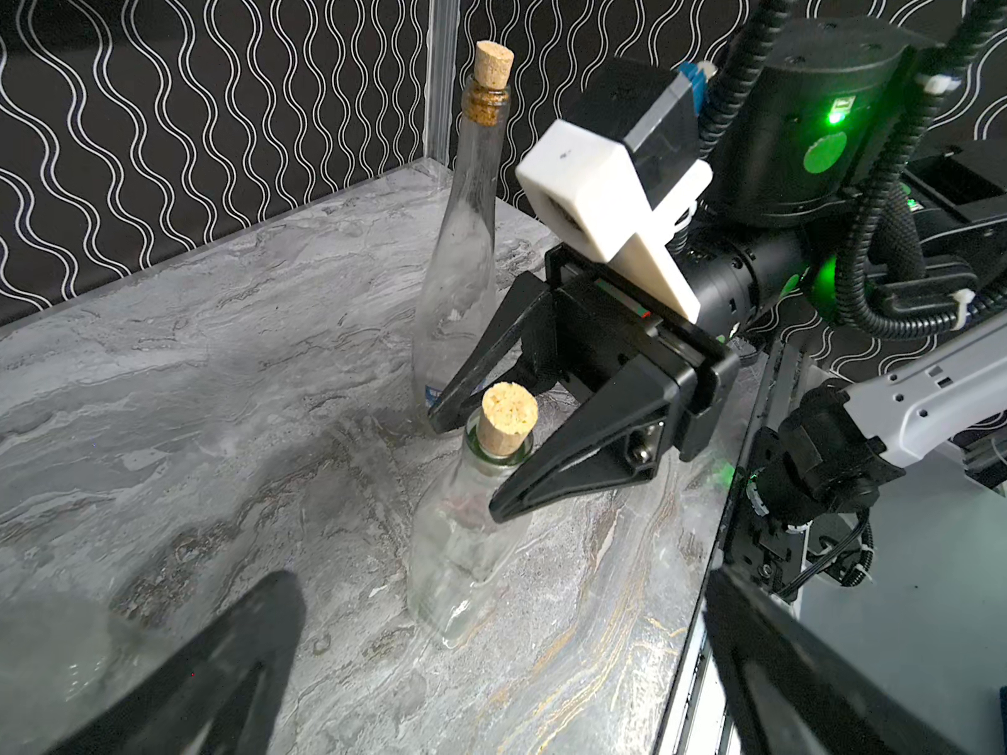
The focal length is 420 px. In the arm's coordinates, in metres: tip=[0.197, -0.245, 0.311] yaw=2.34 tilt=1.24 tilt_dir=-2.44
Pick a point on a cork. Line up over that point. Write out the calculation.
Cork: at (510, 407)
Where the gripper would land: (434, 733)
Gap right in the image: about 0.006 m
Gap up in the image: about 0.071 m
Image right, in the arm's axes = (cos(yaw), sin(yaw)) = (cos(2.34), sin(2.34)) = (-0.696, 0.718)
Image up, in the arm's axes = (-sin(yaw), cos(yaw)) = (-0.718, -0.696)
Move = gap right * image right + gap up * image up = 0.006 * (-0.696, 0.718) + 0.071 * (-0.718, -0.696) = (-0.055, -0.045) m
Goal = tip + move = (0.197, -0.245) + (-0.055, -0.045) = (0.142, -0.290) m
Distance to move = sqrt((-0.055)^2 + (-0.045)^2) = 0.071 m
Lined up already (within 0.02 m)? 0.071 >= 0.02, so no
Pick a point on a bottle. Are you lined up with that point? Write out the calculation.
Bottle: at (455, 307)
Where the gripper would land: (434, 733)
Gap right in the image: about -0.020 m (measured parallel to the ground, though from here the point appears right of the landing spot)
Gap up in the image: about 0.234 m
Image right, in the arm's axes = (cos(yaw), sin(yaw)) = (cos(2.34), sin(2.34)) = (-0.696, 0.718)
Image up, in the arm's axes = (-sin(yaw), cos(yaw)) = (-0.718, -0.696)
Move = gap right * image right + gap up * image up = -0.020 * (-0.696, 0.718) + 0.234 * (-0.718, -0.696) = (-0.154, -0.177) m
Goal = tip + move = (0.197, -0.245) + (-0.154, -0.177) = (0.043, -0.422) m
Distance to move = sqrt((-0.154)^2 + (-0.177)^2) = 0.235 m
Lined up (within 0.02 m)? 0.235 >= 0.02, so no
